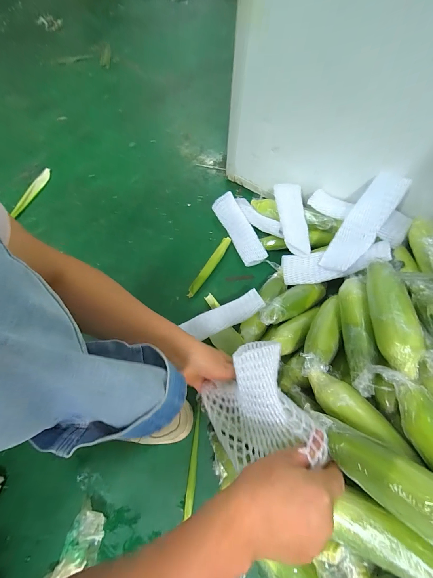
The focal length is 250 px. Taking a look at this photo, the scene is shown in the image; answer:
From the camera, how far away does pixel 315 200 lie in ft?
1.88

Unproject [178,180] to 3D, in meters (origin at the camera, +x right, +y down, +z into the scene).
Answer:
(-0.121, -0.345, 0.795)

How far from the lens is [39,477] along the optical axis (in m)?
0.47

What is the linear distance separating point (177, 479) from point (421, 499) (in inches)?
15.60

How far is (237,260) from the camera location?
67.2 cm

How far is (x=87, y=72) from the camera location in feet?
3.58

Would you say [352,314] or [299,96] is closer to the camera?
[352,314]

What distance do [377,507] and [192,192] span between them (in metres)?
0.77

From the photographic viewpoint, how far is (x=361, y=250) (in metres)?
0.52

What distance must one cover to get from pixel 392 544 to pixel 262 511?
0.14 m

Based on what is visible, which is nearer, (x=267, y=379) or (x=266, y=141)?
(x=267, y=379)

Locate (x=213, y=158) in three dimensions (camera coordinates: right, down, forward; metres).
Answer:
(-0.012, -0.452, 0.866)

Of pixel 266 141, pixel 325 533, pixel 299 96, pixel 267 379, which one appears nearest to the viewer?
pixel 325 533

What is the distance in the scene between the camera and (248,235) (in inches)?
25.88

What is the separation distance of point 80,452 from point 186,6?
1961 mm

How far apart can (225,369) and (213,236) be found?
0.41m

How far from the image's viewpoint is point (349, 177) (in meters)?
0.64

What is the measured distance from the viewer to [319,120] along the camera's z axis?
1.692 ft

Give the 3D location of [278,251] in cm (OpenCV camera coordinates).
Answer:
(16.4, -10.0, 66.5)

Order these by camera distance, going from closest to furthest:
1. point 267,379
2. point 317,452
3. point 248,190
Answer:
point 317,452, point 267,379, point 248,190

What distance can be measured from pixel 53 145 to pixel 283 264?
37.08 inches

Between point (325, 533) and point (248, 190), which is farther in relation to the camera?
point (248, 190)

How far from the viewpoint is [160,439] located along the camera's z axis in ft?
1.50
